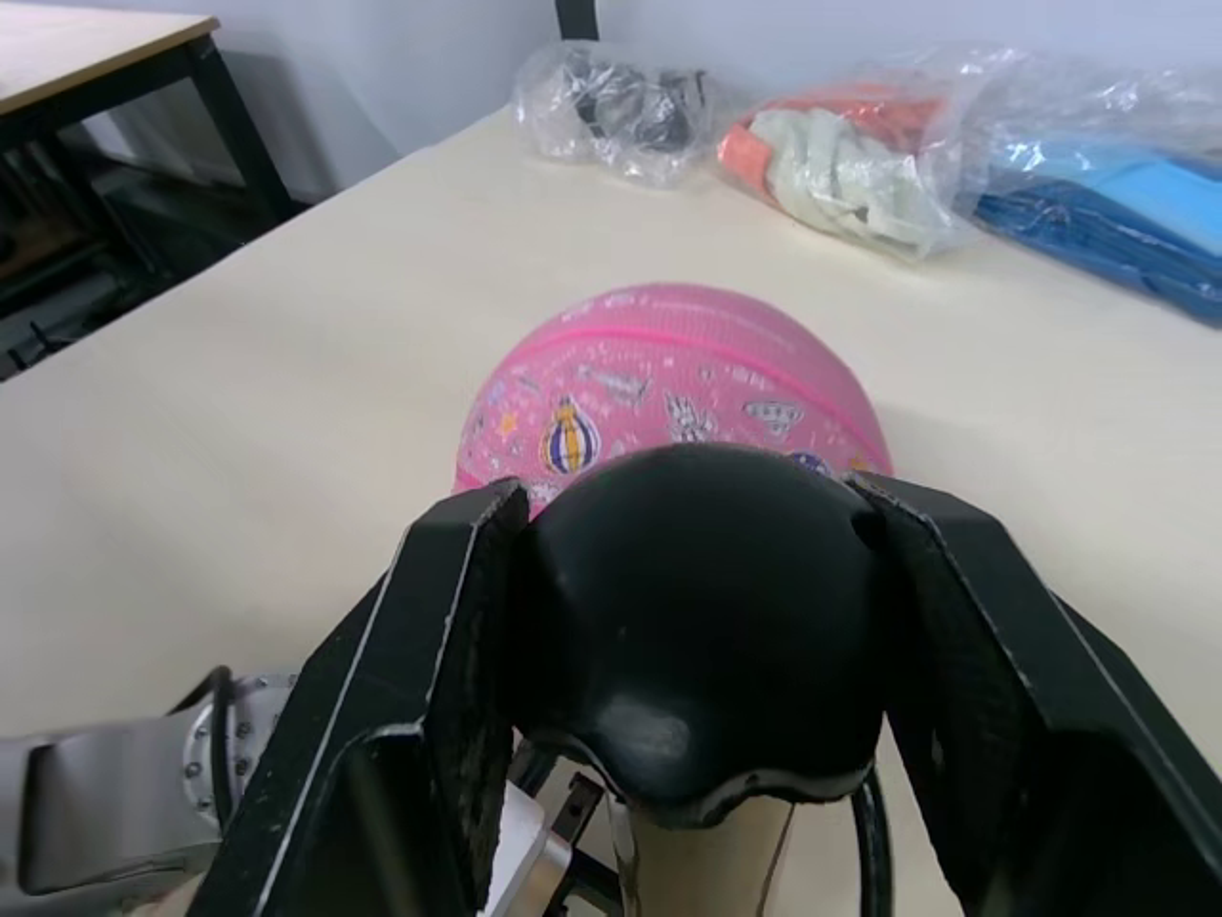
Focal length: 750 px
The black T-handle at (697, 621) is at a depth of three inches.
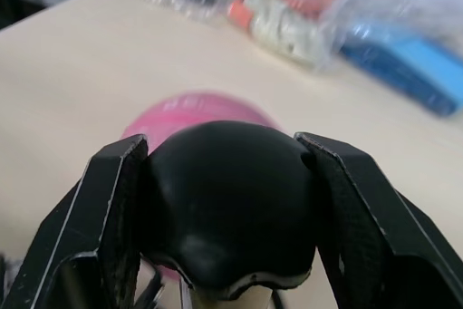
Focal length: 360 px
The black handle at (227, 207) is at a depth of three inches.
